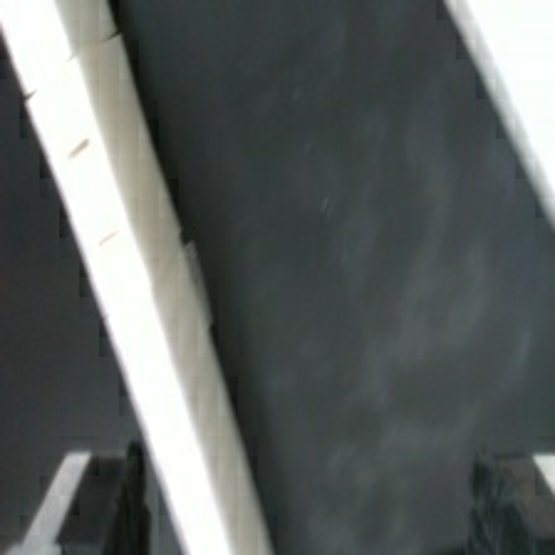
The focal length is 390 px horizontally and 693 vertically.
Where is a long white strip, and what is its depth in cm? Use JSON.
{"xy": [83, 107], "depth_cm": 12.8}
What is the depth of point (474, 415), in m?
0.173
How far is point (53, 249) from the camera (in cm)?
17.7
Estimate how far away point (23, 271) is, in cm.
18.2
